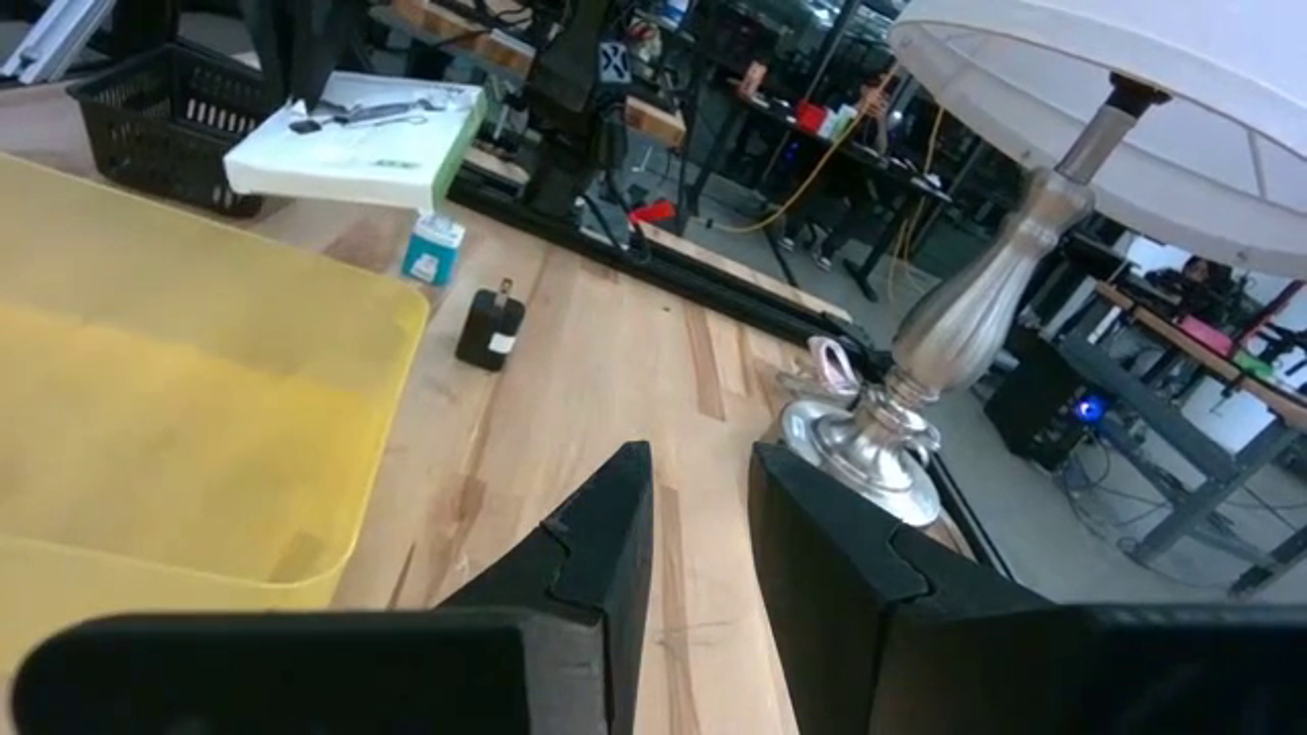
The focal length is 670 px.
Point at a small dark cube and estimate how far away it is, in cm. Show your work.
Location: (487, 325)
Edges: (478, 367), (508, 280)
Apparent size = sqrt((508 - 478)^2 + (367 - 280)^2) = 92 px
Physical size ≈ 5.7 cm
Distance = focal length * physical size / apparent size = 670 * 5.7 / 92 = 41.5 cm
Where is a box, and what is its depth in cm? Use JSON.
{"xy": [335, 125], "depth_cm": 29.6}
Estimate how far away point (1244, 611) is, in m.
0.036
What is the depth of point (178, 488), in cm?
26.0
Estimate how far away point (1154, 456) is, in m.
3.089
